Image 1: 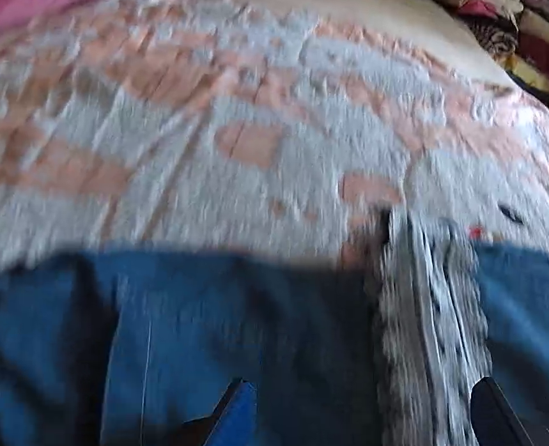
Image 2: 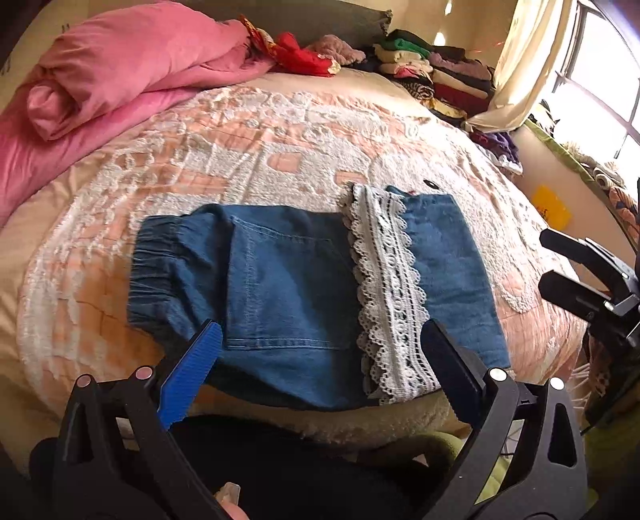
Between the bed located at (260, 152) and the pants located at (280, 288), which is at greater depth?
the bed
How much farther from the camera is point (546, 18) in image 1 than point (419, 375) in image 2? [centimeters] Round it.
114 centimeters
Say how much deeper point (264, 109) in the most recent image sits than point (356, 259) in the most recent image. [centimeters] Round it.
22 centimeters
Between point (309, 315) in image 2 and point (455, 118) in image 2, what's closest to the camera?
point (309, 315) in image 2
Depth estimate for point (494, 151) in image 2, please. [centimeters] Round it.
120 centimeters
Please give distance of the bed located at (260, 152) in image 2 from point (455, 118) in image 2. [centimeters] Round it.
176 centimeters
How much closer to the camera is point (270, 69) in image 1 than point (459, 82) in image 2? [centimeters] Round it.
90 centimeters
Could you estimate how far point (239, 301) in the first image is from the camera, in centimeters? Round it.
16 centimeters
